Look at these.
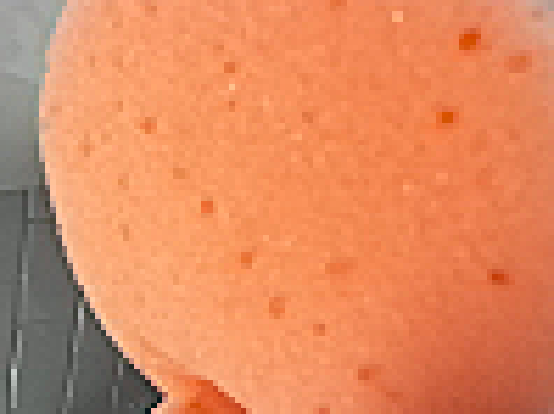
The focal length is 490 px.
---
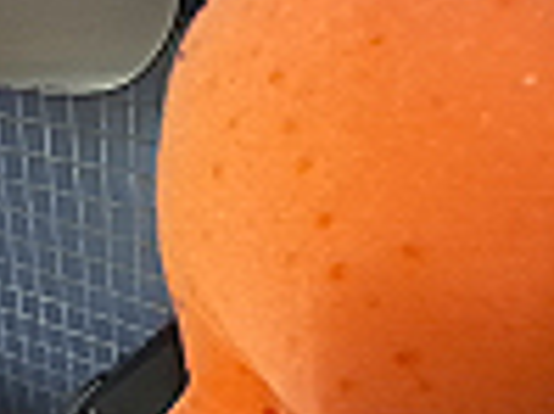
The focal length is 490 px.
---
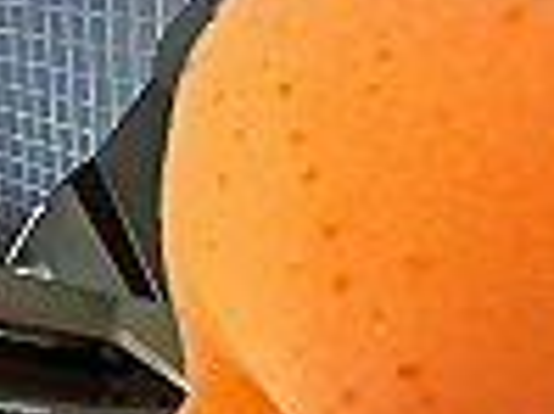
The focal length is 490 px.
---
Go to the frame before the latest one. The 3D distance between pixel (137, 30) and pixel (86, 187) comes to 11.7 inches.
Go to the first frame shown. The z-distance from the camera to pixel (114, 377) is 31.9 inches.
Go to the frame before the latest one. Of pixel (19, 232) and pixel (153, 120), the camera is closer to pixel (153, 120).
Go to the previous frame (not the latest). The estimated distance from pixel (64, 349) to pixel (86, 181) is 14.0 inches.
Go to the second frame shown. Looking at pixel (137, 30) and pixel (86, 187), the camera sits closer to pixel (137, 30).
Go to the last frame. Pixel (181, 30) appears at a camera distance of 16.9 inches.
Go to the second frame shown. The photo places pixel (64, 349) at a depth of 34.8 inches.
